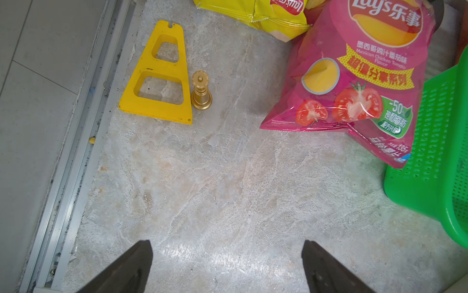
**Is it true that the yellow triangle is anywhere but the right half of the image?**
yes

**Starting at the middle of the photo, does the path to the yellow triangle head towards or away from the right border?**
away from

